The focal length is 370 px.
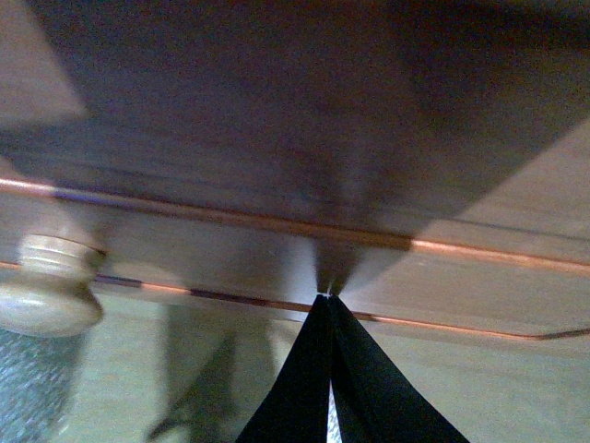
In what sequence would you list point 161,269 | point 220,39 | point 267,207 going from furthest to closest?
point 161,269
point 267,207
point 220,39

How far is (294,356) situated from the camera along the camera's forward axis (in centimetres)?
7.2

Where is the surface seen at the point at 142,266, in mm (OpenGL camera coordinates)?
(-41, -11, -97)

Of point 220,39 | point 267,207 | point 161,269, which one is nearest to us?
point 220,39

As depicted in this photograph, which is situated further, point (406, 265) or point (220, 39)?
point (406, 265)

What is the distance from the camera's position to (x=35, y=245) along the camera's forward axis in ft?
0.254

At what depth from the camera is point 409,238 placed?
0.068m

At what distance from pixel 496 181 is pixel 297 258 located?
42 millimetres

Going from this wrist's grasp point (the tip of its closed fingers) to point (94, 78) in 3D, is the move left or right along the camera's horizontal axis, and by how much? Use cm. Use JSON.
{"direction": "left", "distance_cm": 3.3}

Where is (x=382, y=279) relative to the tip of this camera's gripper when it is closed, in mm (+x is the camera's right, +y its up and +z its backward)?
(13, 10, 14)

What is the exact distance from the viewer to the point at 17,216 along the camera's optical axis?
0.232 ft

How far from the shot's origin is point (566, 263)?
0.225 ft

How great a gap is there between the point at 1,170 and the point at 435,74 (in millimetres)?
68

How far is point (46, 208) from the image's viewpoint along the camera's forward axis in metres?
0.066

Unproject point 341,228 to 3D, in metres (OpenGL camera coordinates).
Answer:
(0.009, 0.000, -0.068)

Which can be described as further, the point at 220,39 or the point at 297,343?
the point at 297,343

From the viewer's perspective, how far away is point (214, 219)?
0.065 metres

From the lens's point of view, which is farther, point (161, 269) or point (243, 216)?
point (161, 269)

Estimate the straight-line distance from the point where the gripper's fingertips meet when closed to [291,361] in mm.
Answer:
30

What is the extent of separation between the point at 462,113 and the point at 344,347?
0.051 meters

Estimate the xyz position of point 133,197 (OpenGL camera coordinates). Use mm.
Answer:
(-27, 5, -62)

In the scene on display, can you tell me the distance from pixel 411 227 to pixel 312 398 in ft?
0.112

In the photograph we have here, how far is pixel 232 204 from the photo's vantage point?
0.204 ft

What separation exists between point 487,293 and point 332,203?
5.0 centimetres

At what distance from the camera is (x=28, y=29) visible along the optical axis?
0.134ft
